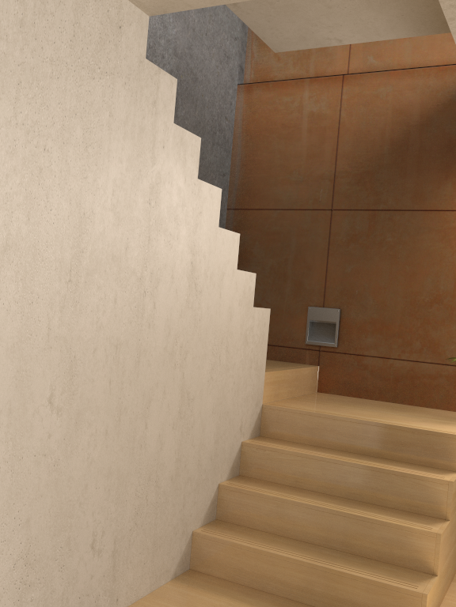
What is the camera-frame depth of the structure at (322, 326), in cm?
483.7
